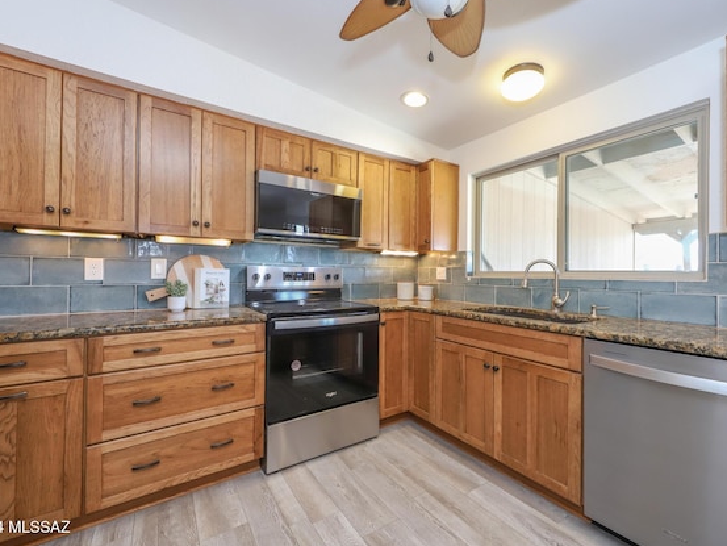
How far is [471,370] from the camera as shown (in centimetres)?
201

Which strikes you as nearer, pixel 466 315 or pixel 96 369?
pixel 96 369

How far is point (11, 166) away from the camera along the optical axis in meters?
1.55

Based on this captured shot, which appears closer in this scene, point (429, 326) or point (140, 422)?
point (140, 422)

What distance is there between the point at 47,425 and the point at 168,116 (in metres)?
1.62

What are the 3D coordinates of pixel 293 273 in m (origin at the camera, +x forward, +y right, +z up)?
(2.52, -0.54, 0.00)

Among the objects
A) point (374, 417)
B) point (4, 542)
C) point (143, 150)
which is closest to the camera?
point (4, 542)

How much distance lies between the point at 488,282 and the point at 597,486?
1.53 meters

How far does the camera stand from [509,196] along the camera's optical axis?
106 inches

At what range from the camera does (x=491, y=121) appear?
2.47 m

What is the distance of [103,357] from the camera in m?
1.49

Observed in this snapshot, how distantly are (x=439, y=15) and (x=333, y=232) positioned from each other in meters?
1.51

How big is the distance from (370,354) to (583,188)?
74.8 inches

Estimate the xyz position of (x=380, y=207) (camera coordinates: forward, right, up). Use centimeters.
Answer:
(272, 15, 56)

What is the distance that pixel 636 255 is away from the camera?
6.25 ft

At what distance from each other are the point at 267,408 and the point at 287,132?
1807mm

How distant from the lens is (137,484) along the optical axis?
1557mm

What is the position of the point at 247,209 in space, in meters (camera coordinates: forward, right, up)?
(2.12, -0.75, 0.41)

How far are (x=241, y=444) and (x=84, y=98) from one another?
6.48ft

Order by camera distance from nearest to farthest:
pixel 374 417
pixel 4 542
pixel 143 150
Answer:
pixel 4 542
pixel 143 150
pixel 374 417

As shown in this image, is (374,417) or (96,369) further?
(374,417)

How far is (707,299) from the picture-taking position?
5.06 ft

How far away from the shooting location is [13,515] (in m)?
1.34
